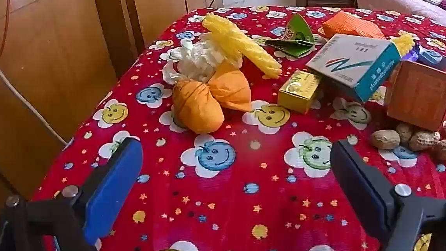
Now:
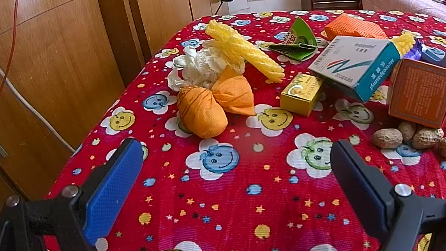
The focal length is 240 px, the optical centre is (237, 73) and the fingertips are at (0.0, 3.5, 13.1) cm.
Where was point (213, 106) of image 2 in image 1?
[209, 101]
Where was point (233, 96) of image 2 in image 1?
[230, 91]
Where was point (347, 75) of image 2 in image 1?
[347, 74]
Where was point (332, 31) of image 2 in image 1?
[330, 29]
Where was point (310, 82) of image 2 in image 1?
[308, 79]
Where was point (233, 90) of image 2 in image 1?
[230, 85]
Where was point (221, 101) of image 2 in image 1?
[218, 96]
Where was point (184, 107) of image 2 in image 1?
[179, 102]
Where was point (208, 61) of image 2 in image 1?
[205, 54]
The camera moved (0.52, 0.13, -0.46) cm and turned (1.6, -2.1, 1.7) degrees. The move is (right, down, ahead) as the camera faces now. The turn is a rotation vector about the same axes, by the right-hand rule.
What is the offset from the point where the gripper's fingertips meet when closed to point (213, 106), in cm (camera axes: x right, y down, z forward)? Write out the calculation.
Same point in image 1: (209, 101)
Lens distortion: small
With the camera's turn undone = (209, 101) rotated by (-1.6, 2.1, -1.7) degrees = (219, 108)
Parallax in x = 219 − 213 = 6 px, too small to triangulate
Estimated depth ≈ 18.6 cm
Right of the camera = (x − centre x) × depth ÷ focal length = (213 − 237) × 18.6 ÷ 240 = -1.9 cm
Down from the camera = (y − centre y) × depth ÷ focal length = (106 − 73) × 18.6 ÷ 240 = 2.6 cm
From the fingertips = (right, down, depth) − fingertips = (-1.9, 2.6, 18.6) − (0.0, 3.5, 13.1) = (-1.9, -0.9, 5.5) cm
Between the fingers? no
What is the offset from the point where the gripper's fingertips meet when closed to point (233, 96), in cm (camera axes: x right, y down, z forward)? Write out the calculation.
Same point in image 1: (230, 91)
Lens distortion: small
With the camera's turn undone = (230, 91) rotated by (-1.6, 2.1, -1.7) degrees = (239, 98)
Parallax in x = 239 − 233 = 6 px, too small to triangulate
Estimated depth ≈ 19.5 cm
Right of the camera = (x − centre x) × depth ÷ focal length = (233 − 237) × 19.5 ÷ 240 = -0.3 cm
Down from the camera = (y − centre y) × depth ÷ focal length = (96 − 73) × 19.5 ÷ 240 = 1.9 cm
From the fingertips = (right, down, depth) − fingertips = (-0.3, 1.9, 19.5) − (0.0, 3.5, 13.1) = (-0.3, -1.6, 6.4) cm
Between the fingers? no
